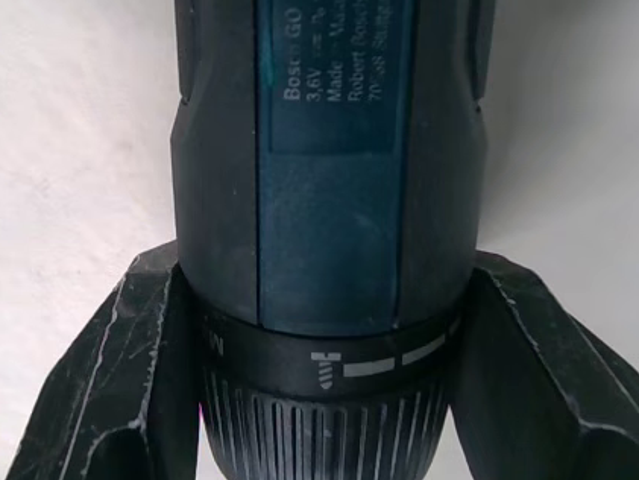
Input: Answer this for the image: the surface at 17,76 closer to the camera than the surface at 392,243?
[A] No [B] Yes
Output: A
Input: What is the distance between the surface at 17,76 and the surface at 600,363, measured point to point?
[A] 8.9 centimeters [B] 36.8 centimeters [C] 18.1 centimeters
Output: A
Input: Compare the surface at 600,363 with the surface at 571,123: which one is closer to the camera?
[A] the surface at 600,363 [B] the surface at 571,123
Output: A
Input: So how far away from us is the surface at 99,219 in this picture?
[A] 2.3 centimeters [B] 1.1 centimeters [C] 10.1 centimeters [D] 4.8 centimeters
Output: C
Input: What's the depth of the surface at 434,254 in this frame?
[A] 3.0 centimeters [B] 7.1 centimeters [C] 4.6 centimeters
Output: B
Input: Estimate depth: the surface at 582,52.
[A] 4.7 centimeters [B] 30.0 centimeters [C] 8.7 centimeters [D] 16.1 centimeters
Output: C
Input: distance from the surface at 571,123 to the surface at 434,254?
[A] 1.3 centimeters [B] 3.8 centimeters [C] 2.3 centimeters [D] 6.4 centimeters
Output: B
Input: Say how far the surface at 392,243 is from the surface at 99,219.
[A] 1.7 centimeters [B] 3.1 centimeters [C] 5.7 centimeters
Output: C
